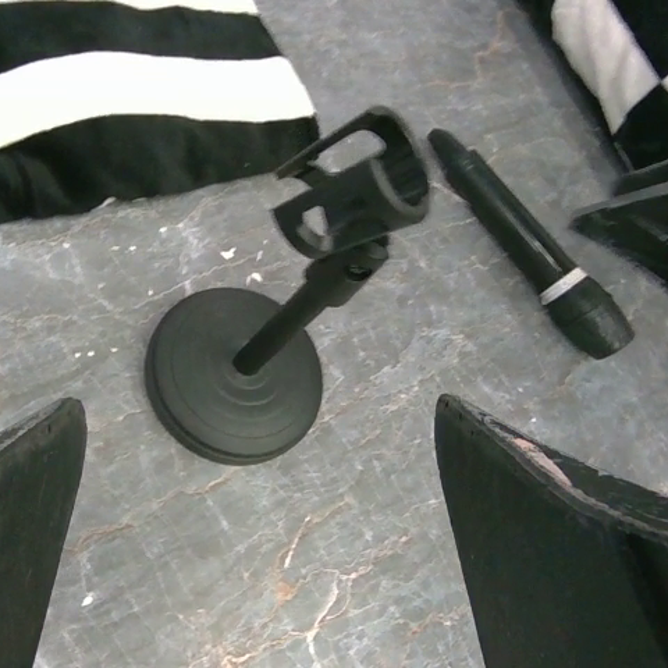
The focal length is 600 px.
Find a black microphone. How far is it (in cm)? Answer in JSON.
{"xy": [586, 313], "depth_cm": 47.0}
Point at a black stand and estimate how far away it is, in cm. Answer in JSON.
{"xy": [233, 365], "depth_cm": 35.6}
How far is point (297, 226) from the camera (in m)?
0.211
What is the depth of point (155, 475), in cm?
33.4
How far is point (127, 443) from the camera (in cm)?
33.5
